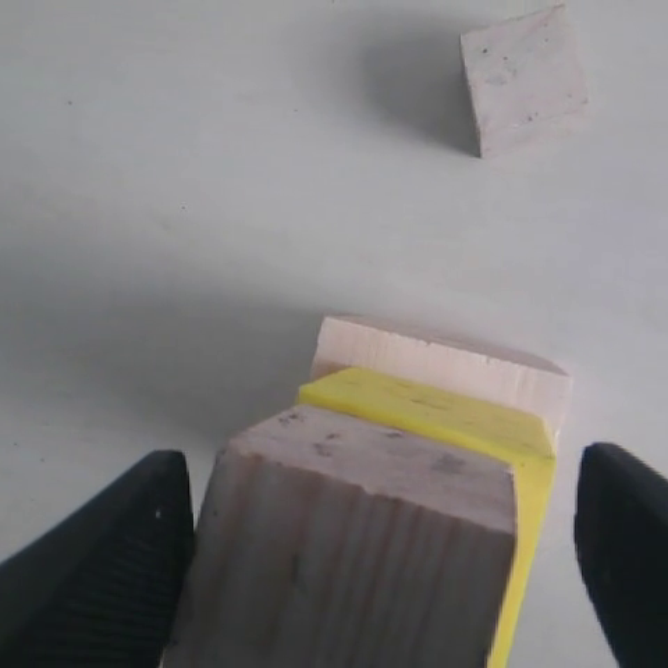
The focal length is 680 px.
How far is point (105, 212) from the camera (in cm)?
32.0
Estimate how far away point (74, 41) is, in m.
0.324
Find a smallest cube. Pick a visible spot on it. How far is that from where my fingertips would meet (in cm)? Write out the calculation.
Where the fingertips would meet: pixel (385, 498), depth: about 12.0 cm
Smallest cube: pixel (525, 77), depth: about 24.8 cm
Forward = object depth - fingertip depth = 24.8 - 12.0 = 12.8 cm
Right of the fingertips: about 5.2 cm
Down from the fingertips: about -11.6 cm
Distance = sqrt(forward^2 + right^2 + down^2) = sqrt(12.8^2 + 5.2^2 + (-11.6)^2) = 18.0 cm
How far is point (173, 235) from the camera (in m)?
0.314
